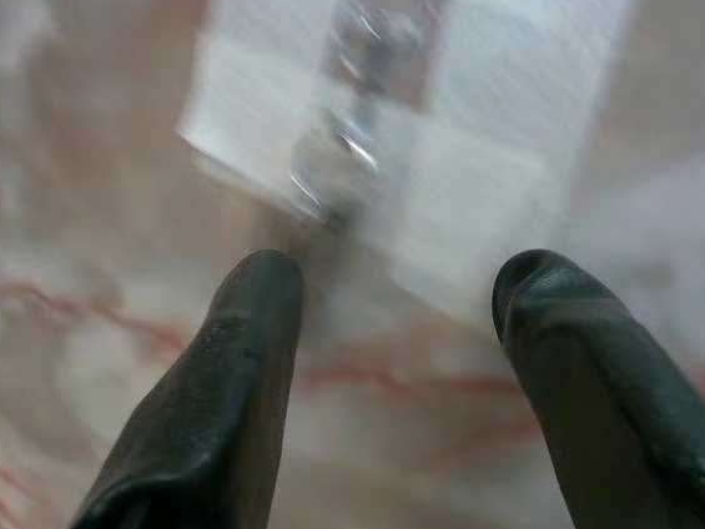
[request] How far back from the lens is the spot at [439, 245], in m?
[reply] Its depth is about 0.110 m.
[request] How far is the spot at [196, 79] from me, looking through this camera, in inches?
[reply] It's about 4.8 in away.
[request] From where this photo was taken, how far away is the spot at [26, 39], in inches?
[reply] 5.5 in from the camera.
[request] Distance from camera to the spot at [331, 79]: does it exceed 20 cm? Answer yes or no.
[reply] No.
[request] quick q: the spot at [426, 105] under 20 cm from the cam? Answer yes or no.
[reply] Yes.
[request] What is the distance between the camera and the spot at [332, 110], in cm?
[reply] Depth: 11.1 cm.
